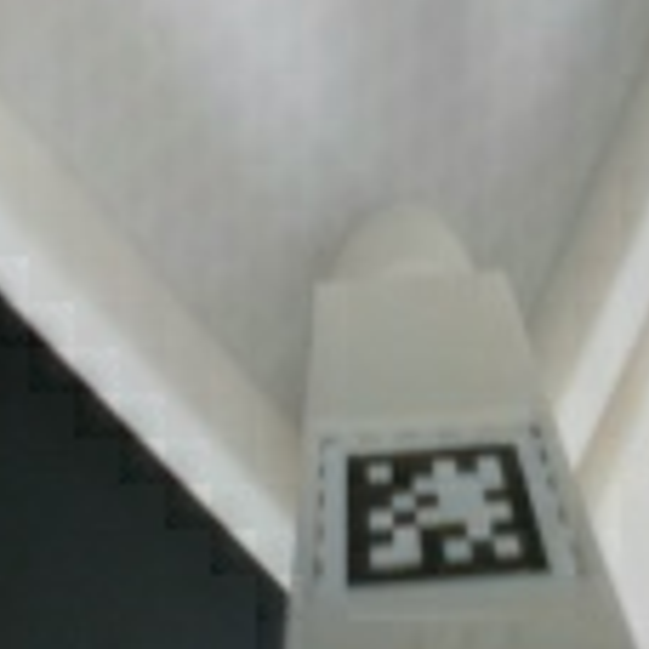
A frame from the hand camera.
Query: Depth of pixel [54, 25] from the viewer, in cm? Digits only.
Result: 16
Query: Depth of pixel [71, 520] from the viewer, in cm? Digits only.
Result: 18
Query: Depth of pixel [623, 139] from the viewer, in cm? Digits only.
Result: 16
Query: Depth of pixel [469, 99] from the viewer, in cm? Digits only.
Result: 17
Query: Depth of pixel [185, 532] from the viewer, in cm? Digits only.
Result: 18
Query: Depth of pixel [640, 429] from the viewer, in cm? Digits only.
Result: 15
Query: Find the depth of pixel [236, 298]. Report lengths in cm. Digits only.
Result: 17
